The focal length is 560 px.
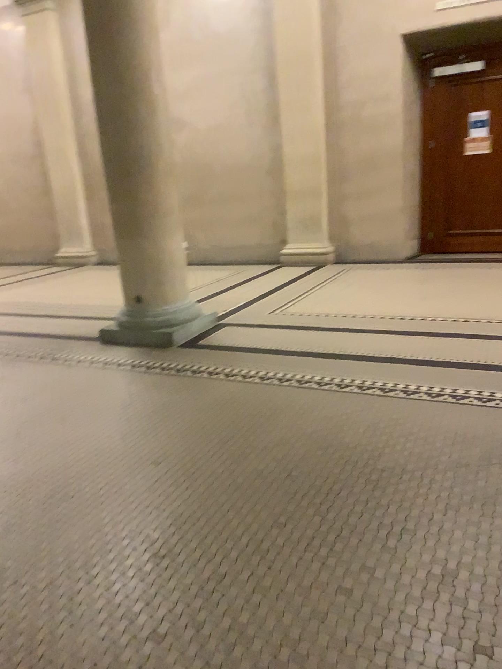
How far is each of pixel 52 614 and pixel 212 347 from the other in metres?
2.62

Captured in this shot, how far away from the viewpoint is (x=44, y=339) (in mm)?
4652

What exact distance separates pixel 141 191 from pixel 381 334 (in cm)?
211

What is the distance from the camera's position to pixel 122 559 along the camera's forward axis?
6.20 ft

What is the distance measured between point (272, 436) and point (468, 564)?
1166 mm

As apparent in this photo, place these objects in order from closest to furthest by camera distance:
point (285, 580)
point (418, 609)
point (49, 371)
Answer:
1. point (418, 609)
2. point (285, 580)
3. point (49, 371)

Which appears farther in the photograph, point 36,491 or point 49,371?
point 49,371

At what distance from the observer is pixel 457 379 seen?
3.21 m

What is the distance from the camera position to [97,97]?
4.05 meters

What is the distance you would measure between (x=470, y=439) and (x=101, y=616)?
5.61 ft

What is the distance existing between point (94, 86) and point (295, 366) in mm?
2485

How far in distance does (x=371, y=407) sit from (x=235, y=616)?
1.59m

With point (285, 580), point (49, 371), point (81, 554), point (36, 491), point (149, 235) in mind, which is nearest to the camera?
point (285, 580)

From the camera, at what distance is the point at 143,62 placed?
4008 mm

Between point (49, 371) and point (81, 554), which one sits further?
point (49, 371)

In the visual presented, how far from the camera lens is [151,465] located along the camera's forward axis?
2523 millimetres

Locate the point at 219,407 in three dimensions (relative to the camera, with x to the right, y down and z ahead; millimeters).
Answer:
(-170, 453, 3135)

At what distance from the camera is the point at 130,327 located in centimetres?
441

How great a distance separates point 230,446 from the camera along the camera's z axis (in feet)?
8.69

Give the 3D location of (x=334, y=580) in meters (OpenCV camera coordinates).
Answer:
(0.26, 0.78, 1.71)

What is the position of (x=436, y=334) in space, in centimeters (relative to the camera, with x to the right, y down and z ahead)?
(134, 5, 399)

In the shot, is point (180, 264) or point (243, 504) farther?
point (180, 264)

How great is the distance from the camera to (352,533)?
1928 mm
